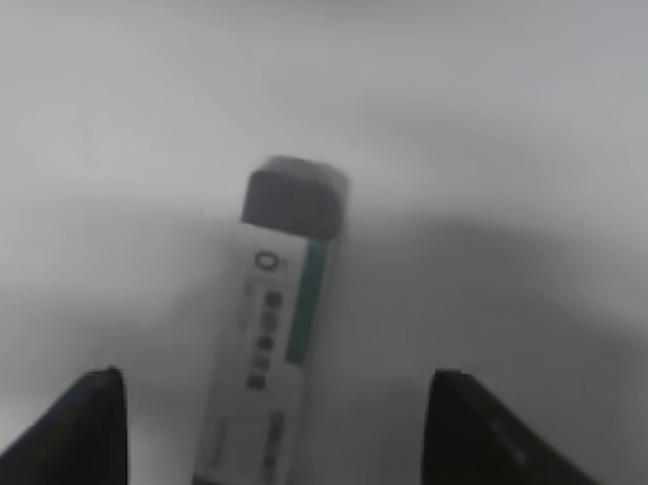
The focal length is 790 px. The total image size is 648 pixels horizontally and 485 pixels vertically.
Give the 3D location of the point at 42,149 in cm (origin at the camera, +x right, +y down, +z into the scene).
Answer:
(-5.1, -1.7, 14.0)

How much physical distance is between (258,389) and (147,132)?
4.9 cm

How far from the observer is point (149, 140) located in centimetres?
13.8

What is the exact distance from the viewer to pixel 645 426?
14.0 cm

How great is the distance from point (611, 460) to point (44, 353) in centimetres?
10.2

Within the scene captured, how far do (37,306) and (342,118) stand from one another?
6.7cm

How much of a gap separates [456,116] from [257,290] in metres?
0.04

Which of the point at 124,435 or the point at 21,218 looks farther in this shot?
the point at 21,218

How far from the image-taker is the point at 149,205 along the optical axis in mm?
140

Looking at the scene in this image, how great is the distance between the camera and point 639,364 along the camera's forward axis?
5.43 inches

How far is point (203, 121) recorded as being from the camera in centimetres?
13.7

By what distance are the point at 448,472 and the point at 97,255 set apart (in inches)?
2.88

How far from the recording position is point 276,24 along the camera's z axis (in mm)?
133

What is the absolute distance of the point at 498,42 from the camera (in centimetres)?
13.1

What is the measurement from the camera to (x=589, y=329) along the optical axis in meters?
0.14

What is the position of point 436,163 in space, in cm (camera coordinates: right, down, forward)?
(1.9, -1.3, 13.5)

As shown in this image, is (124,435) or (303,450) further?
(303,450)

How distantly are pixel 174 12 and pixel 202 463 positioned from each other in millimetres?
79

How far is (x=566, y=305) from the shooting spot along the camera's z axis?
0.14 m

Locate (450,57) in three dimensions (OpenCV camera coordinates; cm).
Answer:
(2.1, -3.0, 13.2)
